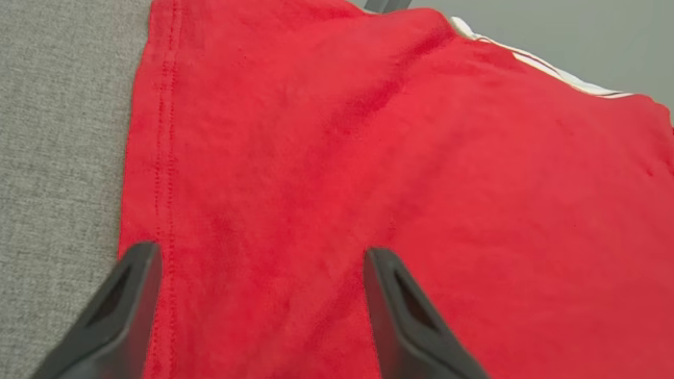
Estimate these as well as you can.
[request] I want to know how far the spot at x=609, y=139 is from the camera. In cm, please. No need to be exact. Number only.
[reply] 37
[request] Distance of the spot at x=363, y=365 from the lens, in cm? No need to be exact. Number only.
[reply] 16
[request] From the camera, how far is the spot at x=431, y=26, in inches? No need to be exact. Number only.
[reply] 14
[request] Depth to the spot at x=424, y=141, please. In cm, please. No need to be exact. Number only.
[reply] 27
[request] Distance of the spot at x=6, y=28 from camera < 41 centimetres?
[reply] yep
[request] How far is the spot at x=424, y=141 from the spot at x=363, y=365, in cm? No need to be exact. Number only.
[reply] 14
